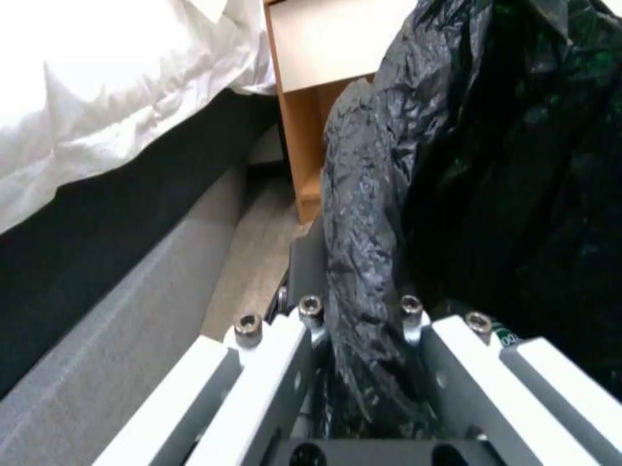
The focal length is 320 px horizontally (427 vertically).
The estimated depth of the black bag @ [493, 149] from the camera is 6.8 inches.
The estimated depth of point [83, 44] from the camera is 13.0 inches.
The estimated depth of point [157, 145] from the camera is 19.6 inches.
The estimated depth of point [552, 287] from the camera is 7.9 inches.
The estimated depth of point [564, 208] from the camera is 7.2 inches.
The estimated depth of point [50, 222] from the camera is 13.7 inches.
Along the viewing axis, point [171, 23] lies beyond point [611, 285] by 10.8 inches.
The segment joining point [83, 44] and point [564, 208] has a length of 17.2 inches.
